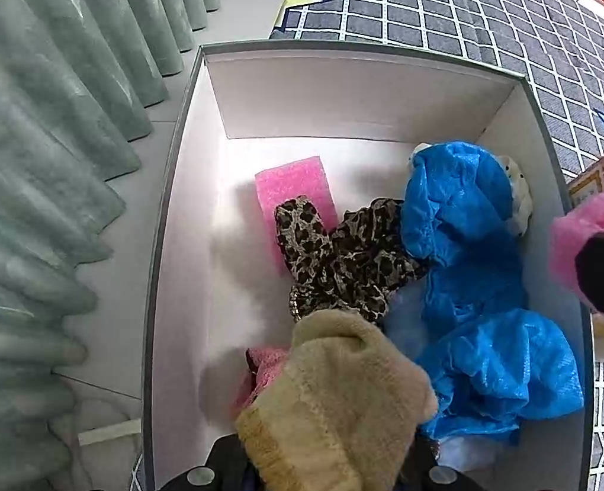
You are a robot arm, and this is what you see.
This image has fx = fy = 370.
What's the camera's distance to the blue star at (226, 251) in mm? I can't tell, because I don't see any blue star.
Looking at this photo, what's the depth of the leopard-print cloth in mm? About 199 mm from the camera.
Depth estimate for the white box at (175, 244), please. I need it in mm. 165 mm or so.
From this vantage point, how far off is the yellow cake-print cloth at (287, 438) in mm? I can't find the yellow cake-print cloth in this picture.
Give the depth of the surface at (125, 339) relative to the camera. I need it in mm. About 770 mm.
